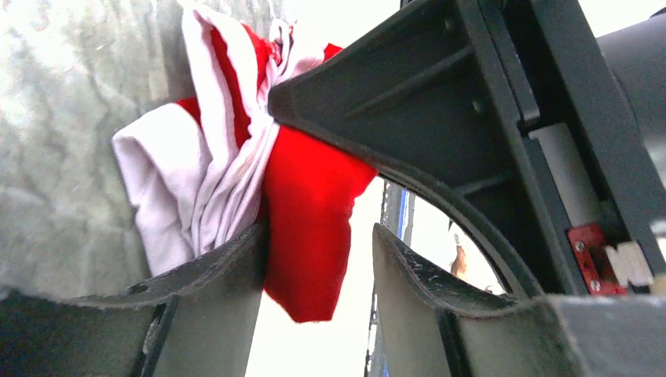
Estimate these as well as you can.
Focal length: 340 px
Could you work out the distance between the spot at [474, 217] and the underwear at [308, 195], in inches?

About 2.1 in, straight-line.

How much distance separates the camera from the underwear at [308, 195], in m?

Somewhere near 0.118 m.

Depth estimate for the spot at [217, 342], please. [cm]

Roughly 8.7 cm.

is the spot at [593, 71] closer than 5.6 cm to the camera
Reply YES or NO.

NO.

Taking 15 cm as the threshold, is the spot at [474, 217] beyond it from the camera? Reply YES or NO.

NO.

